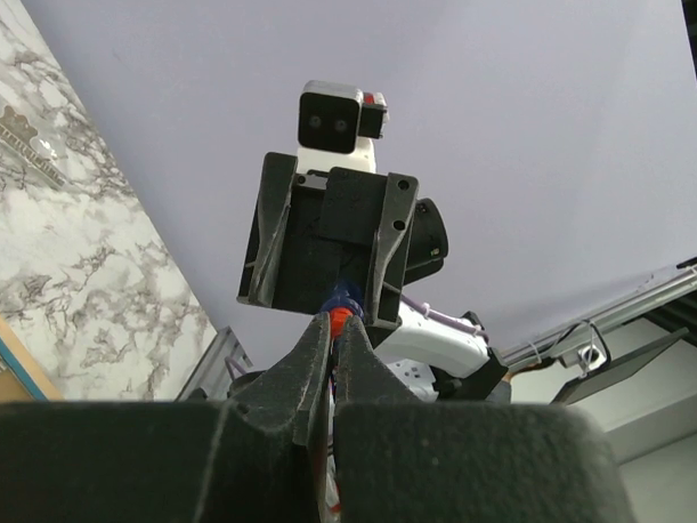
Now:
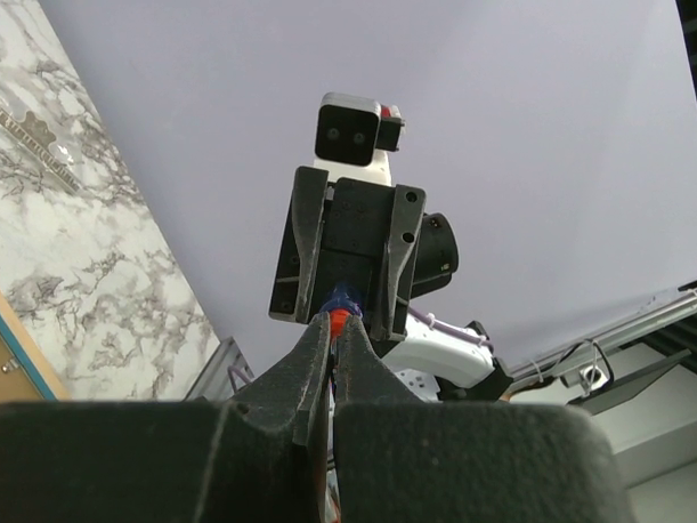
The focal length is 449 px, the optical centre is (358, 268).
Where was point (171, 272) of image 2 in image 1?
[164, 264]
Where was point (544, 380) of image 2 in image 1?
[543, 361]
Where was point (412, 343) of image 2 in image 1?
[407, 332]
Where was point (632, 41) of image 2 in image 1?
[629, 13]
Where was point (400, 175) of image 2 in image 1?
[393, 158]
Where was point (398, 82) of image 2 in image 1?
[388, 63]
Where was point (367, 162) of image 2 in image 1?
[350, 150]
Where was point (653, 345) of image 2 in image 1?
[654, 320]
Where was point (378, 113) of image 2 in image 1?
[359, 100]
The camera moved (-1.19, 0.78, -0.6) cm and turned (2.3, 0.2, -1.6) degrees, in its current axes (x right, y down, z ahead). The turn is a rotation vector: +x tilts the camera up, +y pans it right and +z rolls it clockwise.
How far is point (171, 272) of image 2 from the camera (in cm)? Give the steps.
Match in image 1: (164, 264)
Lens distortion: small
Corrected for the turn = (164, 264) rotated by (-2.3, -0.2, 1.6) degrees = (162, 277)
Disparity in x = 162 - 171 = -9 px, too small to triangulate
Depth by eye ≈ 73.2 cm
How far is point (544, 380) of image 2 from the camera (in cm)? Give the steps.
Match in image 1: (543, 361)
Lens distortion: small
Corrected for the turn = (543, 361) rotated by (-2.3, -0.2, 1.6) degrees = (540, 385)
Disparity in y = 385 - 380 = 5 px, too small to triangulate
Depth by eye ≈ 86.6 cm
